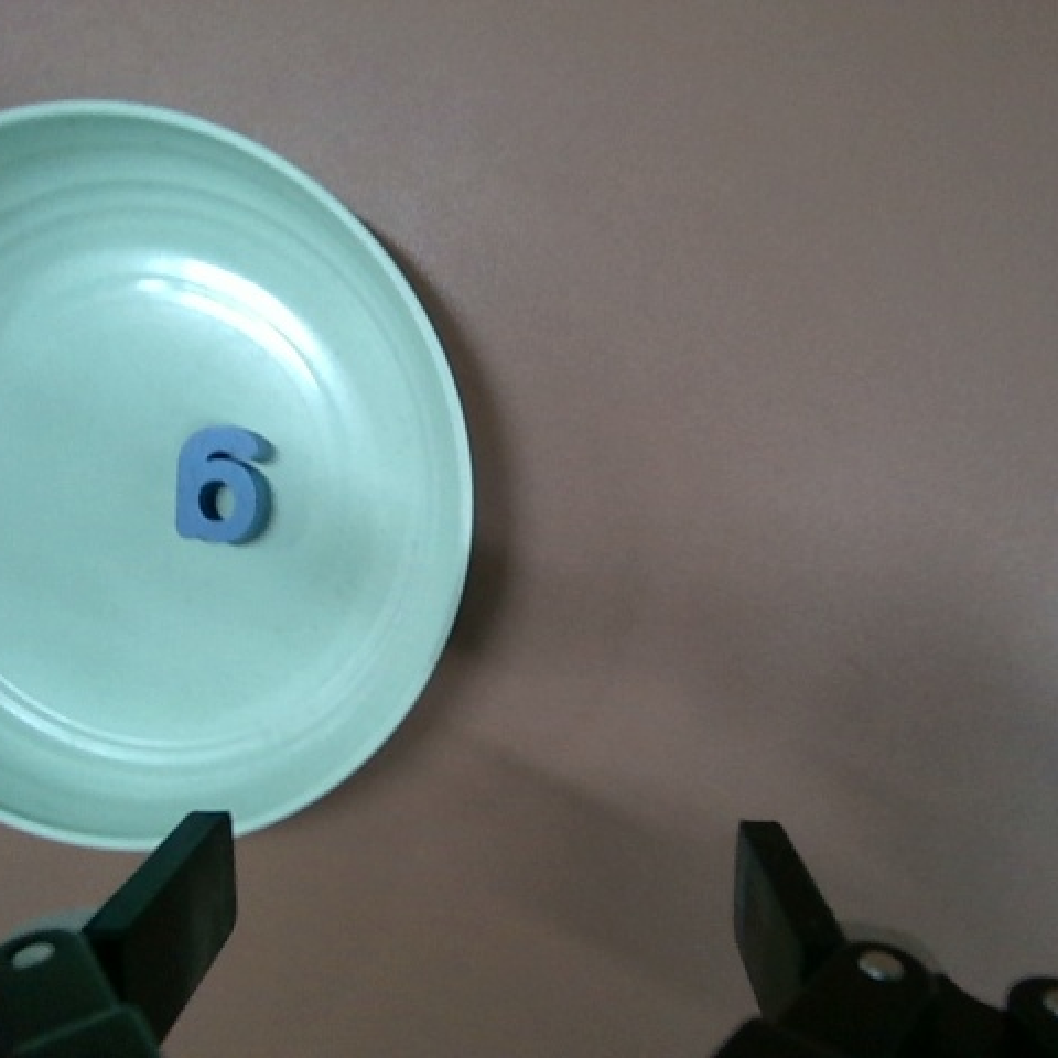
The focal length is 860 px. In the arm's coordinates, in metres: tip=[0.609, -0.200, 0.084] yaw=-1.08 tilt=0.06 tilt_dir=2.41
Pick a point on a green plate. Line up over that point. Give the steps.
Green plate: at (76, 285)
Going straight down, the gripper lands at: (523, 715)
Gap right in the image ~ -0.125 m
Gap up in the image ~ 0.128 m
Image right, in the arm's axes = (cos(yaw), sin(yaw)) = (cos(-1.08), sin(-1.08)) = (0.471, -0.882)
Image up, in the arm's axes = (-sin(yaw), cos(yaw)) = (0.882, 0.471)
Move = gap right * image right + gap up * image up = -0.125 * (0.471, -0.882) + 0.128 * (0.882, 0.471) = (0.054, 0.171) m
Goal = tip + move = (0.609, -0.200) + (0.054, 0.171) = (0.663, -0.029) m
Distance to move = sqrt(0.054**2 + 0.171**2) = 0.179 m
Already lined up (within 0.02 m)? 0.179 >= 0.02, so no
